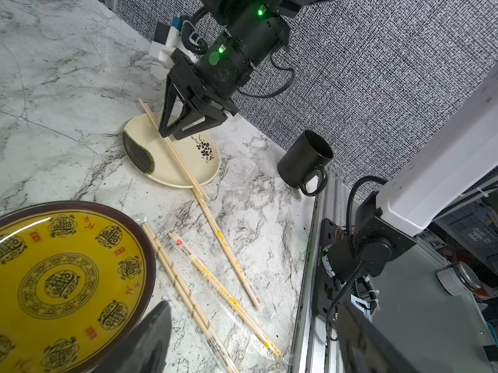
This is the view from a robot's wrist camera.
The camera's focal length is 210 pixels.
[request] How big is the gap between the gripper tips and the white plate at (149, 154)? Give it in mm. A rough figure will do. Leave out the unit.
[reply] 284
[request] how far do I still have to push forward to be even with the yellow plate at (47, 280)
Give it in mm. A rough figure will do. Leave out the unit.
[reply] 71
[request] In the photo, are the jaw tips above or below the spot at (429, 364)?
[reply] above
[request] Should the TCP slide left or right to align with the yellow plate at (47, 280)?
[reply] left
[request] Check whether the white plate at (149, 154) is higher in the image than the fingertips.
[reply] yes
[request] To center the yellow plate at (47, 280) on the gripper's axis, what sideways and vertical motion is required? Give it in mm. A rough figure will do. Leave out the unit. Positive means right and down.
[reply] -179, 63
